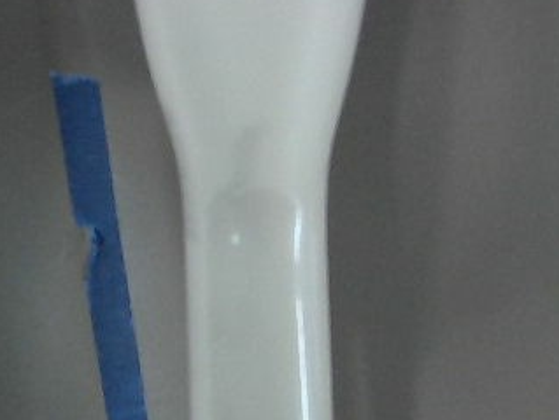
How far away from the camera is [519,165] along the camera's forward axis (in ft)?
0.636

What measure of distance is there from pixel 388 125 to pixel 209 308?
0.074 metres

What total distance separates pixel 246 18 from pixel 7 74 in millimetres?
69

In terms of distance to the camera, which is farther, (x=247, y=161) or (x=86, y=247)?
(x=86, y=247)

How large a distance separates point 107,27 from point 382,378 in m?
0.105

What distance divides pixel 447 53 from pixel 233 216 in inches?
3.04

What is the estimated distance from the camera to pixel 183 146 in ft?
0.447

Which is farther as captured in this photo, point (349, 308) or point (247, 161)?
point (349, 308)

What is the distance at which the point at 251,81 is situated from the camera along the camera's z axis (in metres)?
0.134

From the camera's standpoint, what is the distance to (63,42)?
0.176 meters

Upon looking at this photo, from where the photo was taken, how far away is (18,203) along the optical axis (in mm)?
182

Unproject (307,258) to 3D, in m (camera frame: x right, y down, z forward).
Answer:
(0.005, 0.008, 0.136)

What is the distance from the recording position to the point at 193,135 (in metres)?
0.135

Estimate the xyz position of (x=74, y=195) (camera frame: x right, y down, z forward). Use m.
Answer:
(-0.047, -0.004, 0.183)

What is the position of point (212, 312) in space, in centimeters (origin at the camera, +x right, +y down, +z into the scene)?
(-1.1, 1.7, 13.3)

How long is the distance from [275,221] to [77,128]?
0.067m

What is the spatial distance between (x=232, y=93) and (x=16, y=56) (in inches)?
2.61

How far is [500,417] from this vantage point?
0.680 ft

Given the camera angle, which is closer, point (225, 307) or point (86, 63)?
point (225, 307)

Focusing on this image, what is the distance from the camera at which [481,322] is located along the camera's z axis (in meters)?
0.201

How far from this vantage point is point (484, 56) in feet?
0.616
